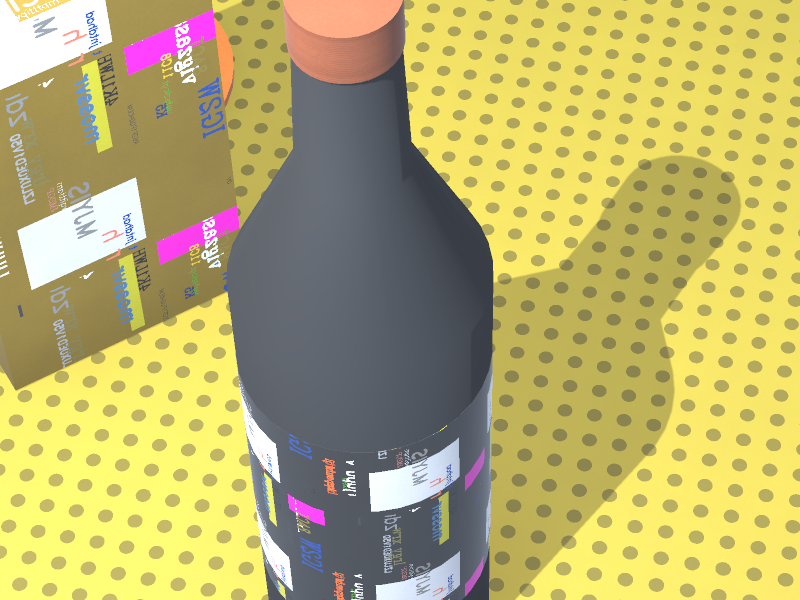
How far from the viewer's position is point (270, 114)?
97.9 centimetres

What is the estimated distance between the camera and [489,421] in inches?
29.47

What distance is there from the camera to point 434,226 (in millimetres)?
667

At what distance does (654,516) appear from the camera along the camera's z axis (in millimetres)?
867

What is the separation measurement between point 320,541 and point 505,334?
18.3cm

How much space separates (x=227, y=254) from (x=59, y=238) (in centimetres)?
7.9

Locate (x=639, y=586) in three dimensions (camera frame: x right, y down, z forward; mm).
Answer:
(83, 99, 850)

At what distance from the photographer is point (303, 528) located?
753mm

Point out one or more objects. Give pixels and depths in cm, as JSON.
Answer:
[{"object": "bottle", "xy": [363, 335], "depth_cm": 67.1}]

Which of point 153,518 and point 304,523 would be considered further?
point 153,518

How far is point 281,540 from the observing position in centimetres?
77.2

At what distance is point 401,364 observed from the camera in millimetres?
677

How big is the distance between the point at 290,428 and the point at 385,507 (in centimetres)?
4.4

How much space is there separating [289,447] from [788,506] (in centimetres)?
22.8

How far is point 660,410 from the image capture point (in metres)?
0.89

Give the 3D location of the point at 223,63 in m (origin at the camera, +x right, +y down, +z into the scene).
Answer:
(-0.071, -0.095, 0.990)

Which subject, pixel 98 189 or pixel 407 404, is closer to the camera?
pixel 407 404

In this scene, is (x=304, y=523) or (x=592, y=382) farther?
(x=592, y=382)
